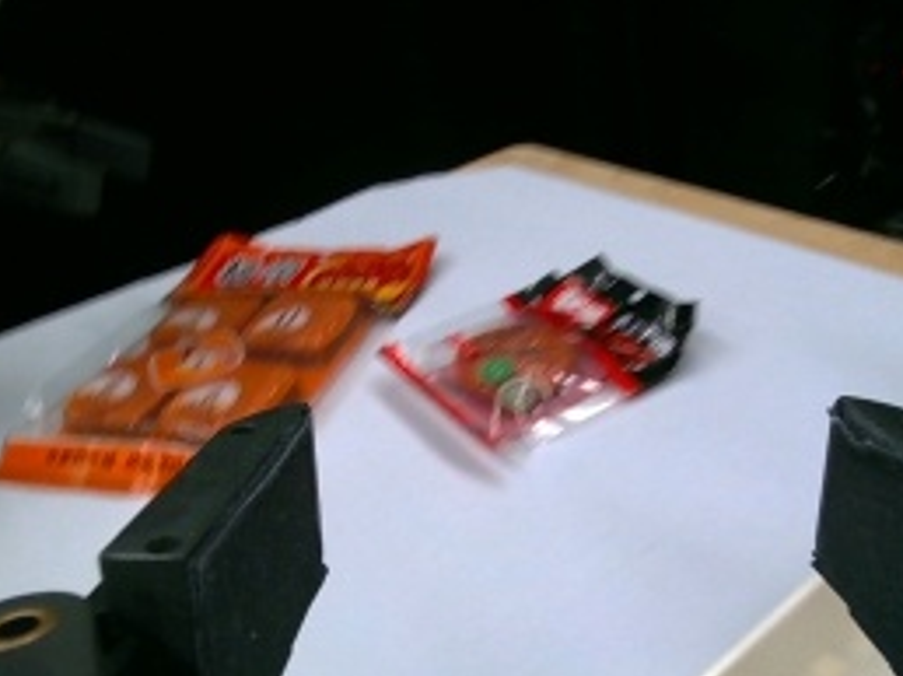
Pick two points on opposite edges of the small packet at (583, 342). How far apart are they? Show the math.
Actual span ≈ 14.5 cm
Edges: (438, 404), (679, 302)
Span in pixels = √((679 - 438)² + (404 - 302)²) = 262 px
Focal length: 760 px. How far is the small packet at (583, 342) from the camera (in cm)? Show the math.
Depth = focal length · actual span / span in pixels = 760 · 14.5 / 262 = 42.1 cm
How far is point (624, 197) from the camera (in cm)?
59.2
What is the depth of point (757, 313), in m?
0.434
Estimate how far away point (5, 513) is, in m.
0.383
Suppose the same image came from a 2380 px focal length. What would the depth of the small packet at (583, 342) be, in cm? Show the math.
Depth = focal length · actual span / span in pixels = 2380 · 14.5 / 262 = 131.7 cm
